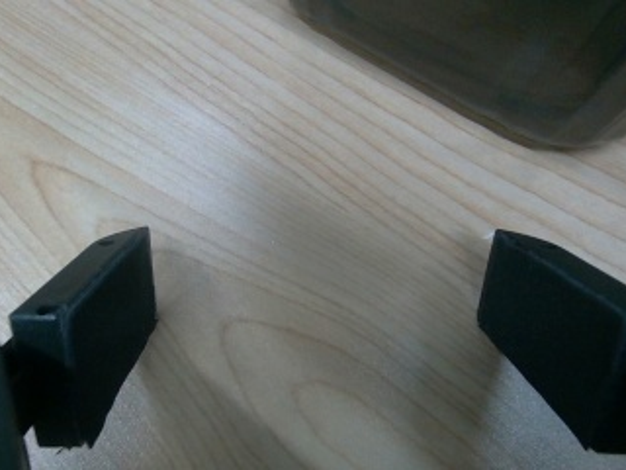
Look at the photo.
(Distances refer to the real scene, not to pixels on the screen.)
Going straight from the spot at pixel column 327, row 347 to the spot at pixel column 415, row 406 covers 2.2 cm.
A string stretched from the spot at pixel column 441, row 253 to the spot at pixel column 290, row 388 would measure 5.1 cm.
The range from the camera to the spot at pixel column 327, row 347 is 9.9 cm.
Between the spot at pixel column 134, row 353 and the spot at pixel column 177, row 255, the nearer to the camera turns out to be the spot at pixel column 134, row 353.
